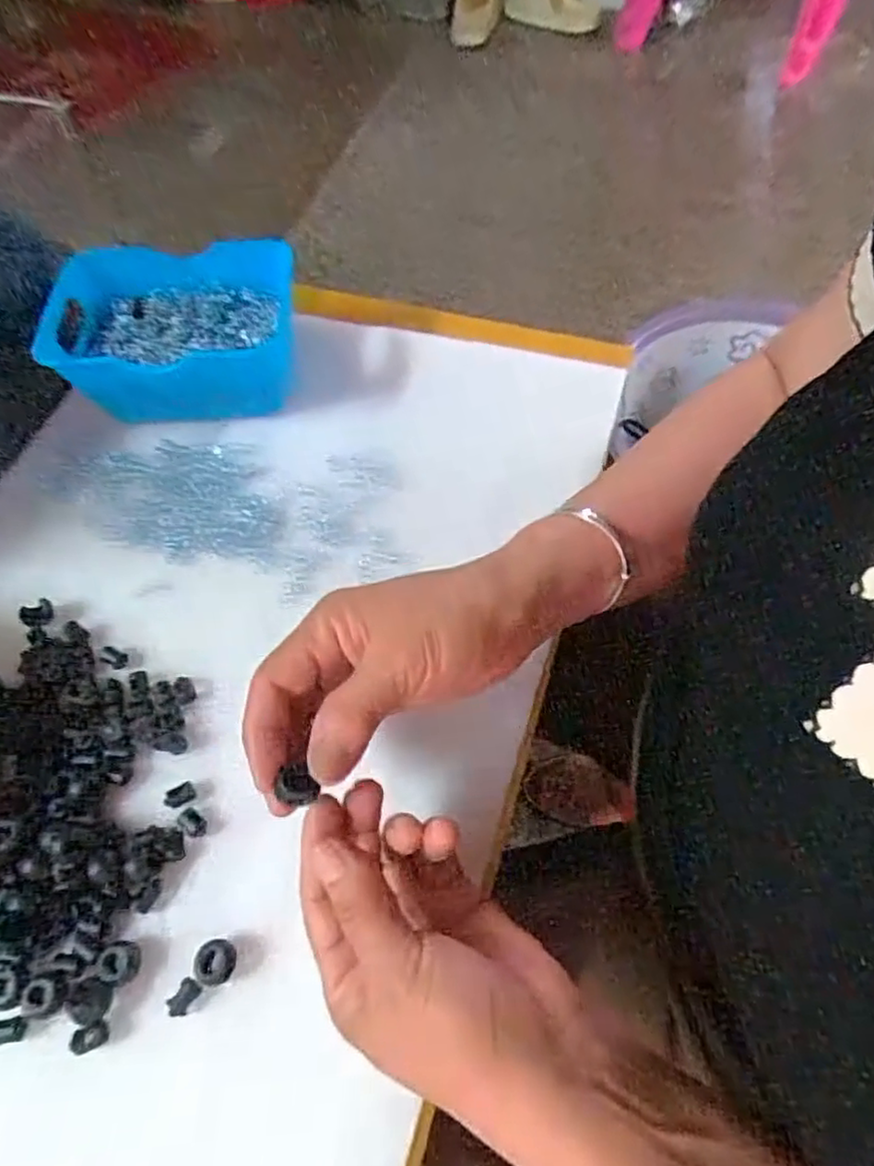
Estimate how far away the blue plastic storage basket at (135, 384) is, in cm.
44.2
